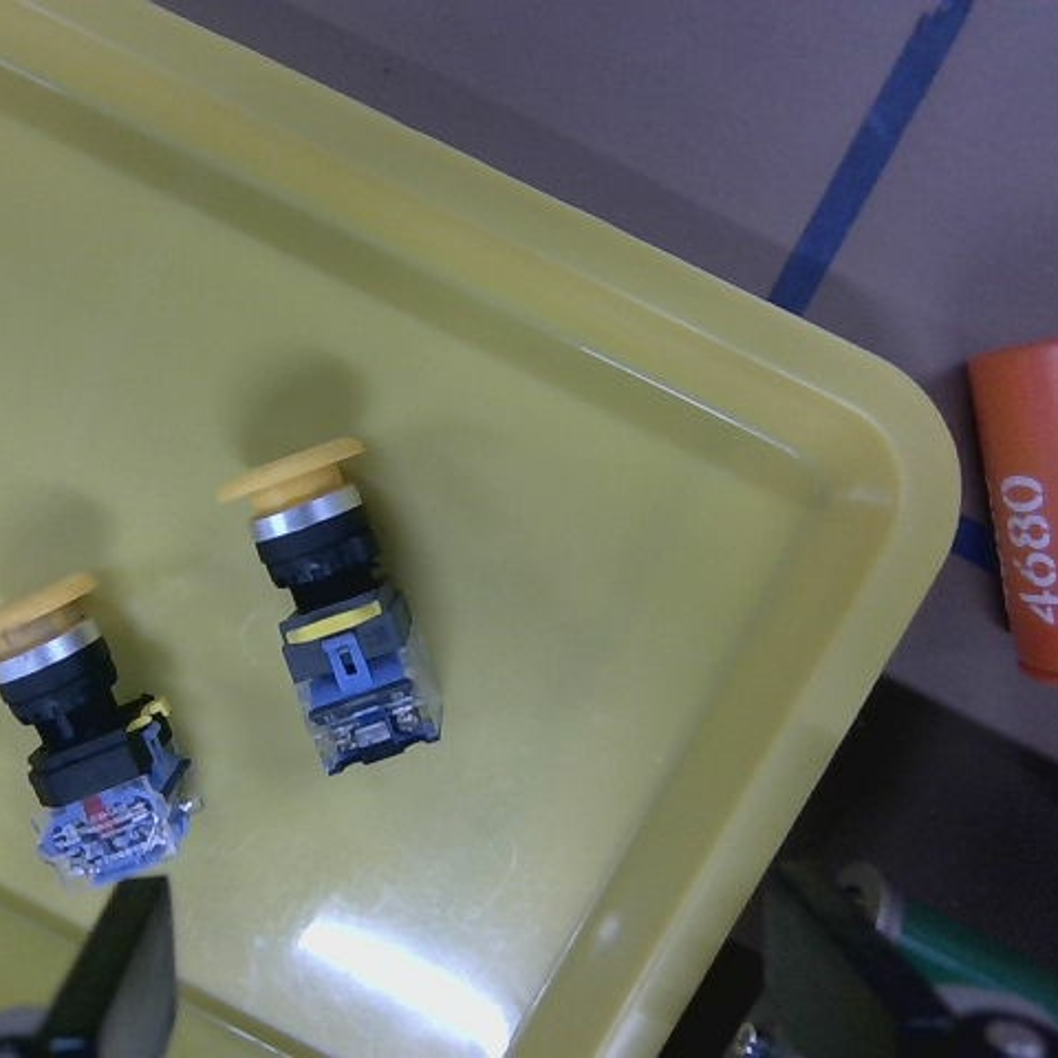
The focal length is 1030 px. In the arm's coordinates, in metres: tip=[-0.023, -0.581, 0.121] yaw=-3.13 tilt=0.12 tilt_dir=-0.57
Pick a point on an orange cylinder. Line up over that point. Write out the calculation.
Orange cylinder: at (1028, 386)
Going straight down, the gripper lands at: (478, 720)
Offset right in the picture ≈ 0.124 m
Offset up in the picture ≈ 0.085 m
Picture right, in the arm's axes = (cos(yaw), sin(yaw)) = (cos(-3.13), sin(-3.13)) = (-1.000, -0.012)
Picture up, in the arm's axes = (-sin(yaw), cos(yaw)) = (0.012, -1.000)
Move = offset right × picture right + offset up × picture up = 0.124 × (-1.000, -0.012) + 0.085 × (0.012, -1.000) = (-0.123, -0.086) m
Target = tip + move = (-0.023, -0.581) + (-0.123, -0.086) = (-0.146, -0.667) m
Length of the move = √((-0.123)² + (-0.086)²) = 0.150 m
Lined up before moving (within 0.02 m)? 0.150 ≥ 0.02, so no
